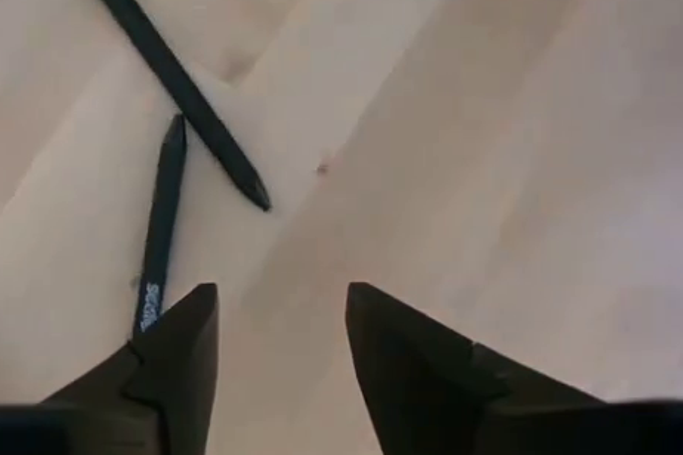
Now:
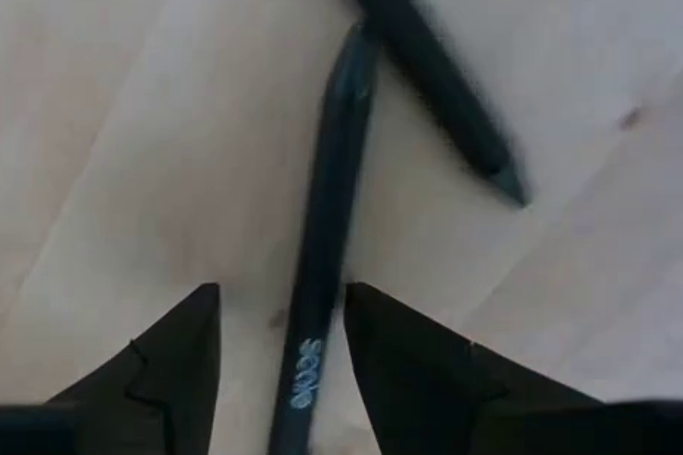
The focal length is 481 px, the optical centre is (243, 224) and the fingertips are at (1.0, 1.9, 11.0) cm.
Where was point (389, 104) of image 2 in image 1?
[193, 155]
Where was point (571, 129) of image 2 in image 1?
[291, 172]
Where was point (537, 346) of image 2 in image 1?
[287, 302]
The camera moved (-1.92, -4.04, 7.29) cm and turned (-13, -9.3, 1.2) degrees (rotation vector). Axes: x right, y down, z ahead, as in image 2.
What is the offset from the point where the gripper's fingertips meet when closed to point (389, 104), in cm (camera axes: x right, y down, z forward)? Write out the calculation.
In image 1: (193, 155)
Lens distortion: small
With the camera's turn undone = (193, 155) rotated by (13, 9.3, -1.2) degrees = (268, 38)
Parallax in x = 268 − 389 = -121 px
Pixels from centre = 268 − 243 = 25 px
Depth = (focal length × move right − pixels from centre × move ahead) / parallax = (481 × (-1.92) − 25 × 7.29) / (-121) = (-923.52 − 182.25) / (-121) = -1105.77 / (-121) = 9.1 cm
Right of the camera = (x − centre x) × depth / focal length = (389 − 243) × 9.1 / 481 = 2.8 cm
Down from the camera = (y − centre y) × depth / focal length = (104 − 224) × 9.1 / 481 = -2.3 cm
Offset = (right, down, depth) − fingertips = (2.8, -2.3, 9.1) − (1.0, 1.9, 11.0) = (1.8, -4.2, -1.9) cm
Between the fingers? no
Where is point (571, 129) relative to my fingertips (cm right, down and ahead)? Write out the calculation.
In image 1: (291, 172)
Lens distortion: small
With the camera's turn undone = (291, 172) rotated by (13, 9.3, -1.2) degrees = (375, 51)
Parallax in x = 375 − 571 = -196 px
Pixels from centre = 375 − 243 = 132 px
Depth = (focal length × move right − pixels from centre × move ahead) / parallax = (481 × (-1.92) − 132 × 7.29) / (-196) = (-923.52 − 962.28) / (-196) = -1885.8 / (-196) = 9.6 cm
Right of the camera = (x − centre x) × depth / focal length = (571 − 243) × 9.6 / 481 = 6.5 cm
Down from the camera = (y − centre y) × depth / focal length = (129 − 224) × 9.6 / 481 = -1.9 cm
Offset = (right, down, depth) − fingertips = (6.5, -1.9, 9.6) − (1.0, 1.9, 11.0) = (5.5, -3.8, -1.4) cm
Between the fingers? no
